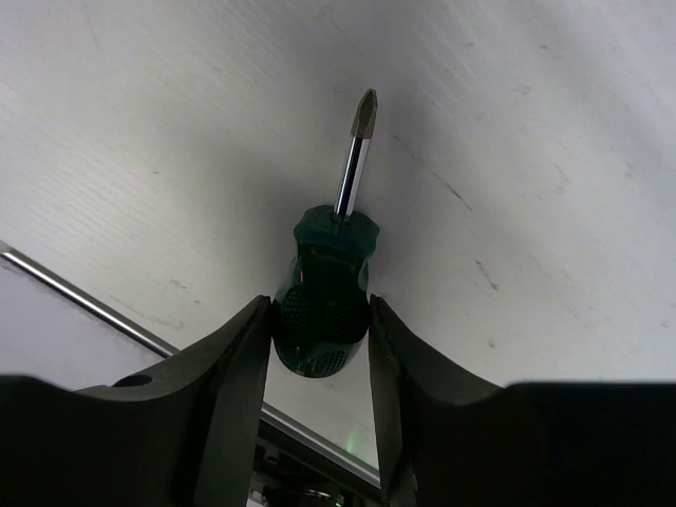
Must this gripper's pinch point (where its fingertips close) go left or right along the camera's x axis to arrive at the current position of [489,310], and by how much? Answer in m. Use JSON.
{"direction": "right", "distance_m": 0.063}

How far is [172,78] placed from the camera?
0.120 m

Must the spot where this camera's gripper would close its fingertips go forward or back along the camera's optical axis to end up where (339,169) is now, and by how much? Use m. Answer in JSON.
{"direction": "back", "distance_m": 0.020}

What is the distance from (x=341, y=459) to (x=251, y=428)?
0.558 feet

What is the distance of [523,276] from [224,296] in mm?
118

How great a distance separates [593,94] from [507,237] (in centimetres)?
4.7

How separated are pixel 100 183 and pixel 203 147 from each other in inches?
1.85

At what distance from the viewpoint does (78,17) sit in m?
0.113

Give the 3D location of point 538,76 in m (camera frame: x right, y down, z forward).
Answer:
(0.050, -0.046, 0.103)

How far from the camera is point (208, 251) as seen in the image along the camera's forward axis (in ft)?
0.531

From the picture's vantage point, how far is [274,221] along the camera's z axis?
5.77 inches

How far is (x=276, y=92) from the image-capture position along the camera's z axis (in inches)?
4.61

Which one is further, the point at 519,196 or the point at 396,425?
the point at 519,196

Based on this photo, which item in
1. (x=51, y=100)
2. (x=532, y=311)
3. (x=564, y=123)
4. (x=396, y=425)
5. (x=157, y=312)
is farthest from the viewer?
(x=157, y=312)

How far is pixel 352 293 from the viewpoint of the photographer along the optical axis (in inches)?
5.19

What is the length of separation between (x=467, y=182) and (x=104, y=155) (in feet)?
0.398

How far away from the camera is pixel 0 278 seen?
0.636 feet

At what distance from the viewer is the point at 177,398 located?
60mm

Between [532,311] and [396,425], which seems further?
[532,311]

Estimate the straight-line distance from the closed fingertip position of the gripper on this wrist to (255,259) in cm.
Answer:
3.3

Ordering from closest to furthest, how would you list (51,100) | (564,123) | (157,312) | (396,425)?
1. (396,425)
2. (564,123)
3. (51,100)
4. (157,312)

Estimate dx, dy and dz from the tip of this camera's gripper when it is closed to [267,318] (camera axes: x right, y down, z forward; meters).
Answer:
(-0.016, 0.002, -0.016)

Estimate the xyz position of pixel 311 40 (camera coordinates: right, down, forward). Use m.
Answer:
(-0.007, -0.057, 0.107)

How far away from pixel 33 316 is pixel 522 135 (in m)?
0.237

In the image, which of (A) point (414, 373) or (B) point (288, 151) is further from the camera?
(B) point (288, 151)

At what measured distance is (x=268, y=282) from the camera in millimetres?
167

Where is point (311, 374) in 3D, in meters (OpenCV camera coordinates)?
(-0.009, 0.040, 0.144)
